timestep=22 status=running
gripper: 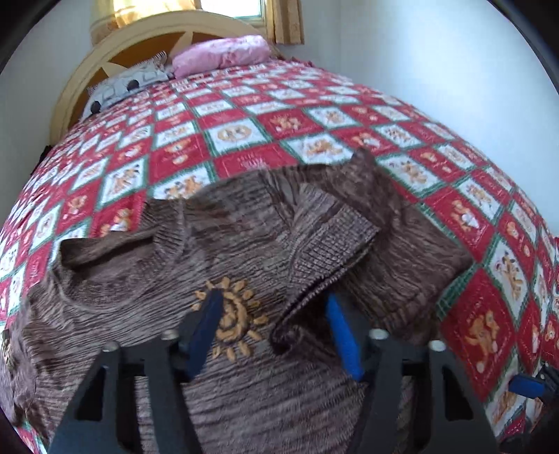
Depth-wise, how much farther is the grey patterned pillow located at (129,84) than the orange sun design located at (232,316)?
The gap is 64 cm.
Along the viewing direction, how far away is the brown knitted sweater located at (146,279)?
Roughly 15 cm.
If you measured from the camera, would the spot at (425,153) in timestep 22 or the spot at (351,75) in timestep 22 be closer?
I'd say the spot at (425,153) in timestep 22.
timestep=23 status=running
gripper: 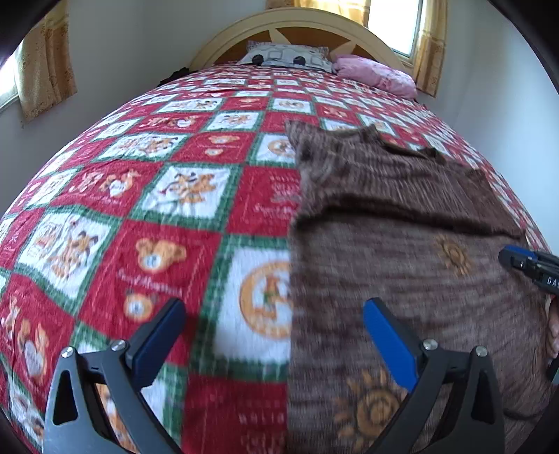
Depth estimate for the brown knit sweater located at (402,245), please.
15 cm or so.
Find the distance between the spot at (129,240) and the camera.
Estimated at 14 cm.
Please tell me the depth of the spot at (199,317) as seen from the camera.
I'd estimate 11 cm.
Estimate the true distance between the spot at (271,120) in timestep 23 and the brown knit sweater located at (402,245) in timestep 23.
27 cm
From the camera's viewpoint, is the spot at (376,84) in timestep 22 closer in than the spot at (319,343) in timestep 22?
no
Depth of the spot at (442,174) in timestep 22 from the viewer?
About 24 cm.
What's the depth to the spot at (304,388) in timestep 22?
Roughly 10 cm from the viewpoint.
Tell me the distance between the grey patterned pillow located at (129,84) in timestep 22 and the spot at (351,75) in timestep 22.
About 174 cm, straight-line.
